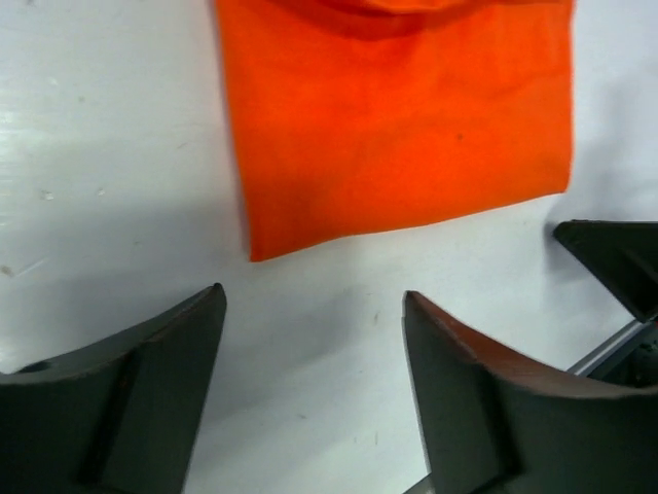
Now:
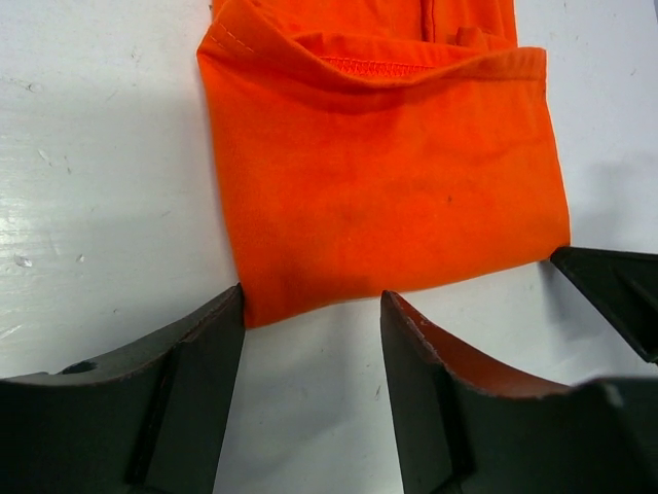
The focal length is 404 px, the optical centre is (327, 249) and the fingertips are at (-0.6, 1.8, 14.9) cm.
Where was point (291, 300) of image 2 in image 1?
[299, 235]
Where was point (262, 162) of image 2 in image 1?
[275, 93]
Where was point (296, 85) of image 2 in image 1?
[312, 6]
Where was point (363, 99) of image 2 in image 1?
[381, 23]
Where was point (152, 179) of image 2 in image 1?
[165, 109]
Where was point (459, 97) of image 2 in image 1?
[481, 22]
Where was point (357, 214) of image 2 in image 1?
[368, 152]
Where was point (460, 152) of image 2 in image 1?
[475, 84]
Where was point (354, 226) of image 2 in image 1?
[364, 164]
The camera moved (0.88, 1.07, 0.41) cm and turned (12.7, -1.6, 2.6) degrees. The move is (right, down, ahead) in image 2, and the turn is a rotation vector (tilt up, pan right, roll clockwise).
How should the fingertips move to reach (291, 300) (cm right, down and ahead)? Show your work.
In image 1: (299, 235)
Lens distortion: small
Without the rotation = (299, 235) rotated by (-12.7, 1.6, -2.6) degrees = (311, 326)
Disparity in y = 326 - 300 = 26 px
Pixels from centre = 326 - 249 = 77 px
Depth = (focal length · move down - pixels from centre · move ahead) / disparity = (404 · 1.07 - 77 · 0.41) / 26 = (432.28 - 31.57) / 26 = 400.71 / 26 = 15.4 cm
Right of the camera = (x - centre x) · depth / focal length = (291 - 327) · 15.4 / 404 = -1.4 cm
Down from the camera = (y - centre y) · depth / focal length = (300 - 249) · 15.4 / 404 = 1.9 cm
From the fingertips = (right, down, depth) - fingertips = (-1.4, 1.9, 15.4) - (-0.6, 1.8, 14.9) = (-0.8, 0.1, 0.5) cm
Between the fingers? yes
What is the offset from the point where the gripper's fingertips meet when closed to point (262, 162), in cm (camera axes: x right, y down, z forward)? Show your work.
In image 1: (275, 93)
Lens distortion: small
Without the rotation = (275, 93) rotated by (-12.7, 1.6, -2.6) degrees = (284, 192)
Disparity in y = 192 - 162 = 30 px
Pixels from centre = 192 - 249 = -57 px
Depth = (focal length · move down - pixels from centre · move ahead) / disparity = (404 · 1.07 - (-57) · 0.41) / 30 = (432.28 - (-23.37)) / 30 = 455.65 / 30 = 15.2 cm
Right of the camera = (x - centre x) · depth / focal length = (262 - 327) · 15.2 / 404 = -2.4 cm
Down from the camera = (y - centre y) · depth / focal length = (162 - 249) · 15.2 / 404 = -3.3 cm
From the fingertips = (right, down, depth) - fingertips = (-2.4, -3.3, 15.2) - (-0.6, 1.8, 14.9) = (-1.8, -5.1, 0.3) cm
Between the fingers? no
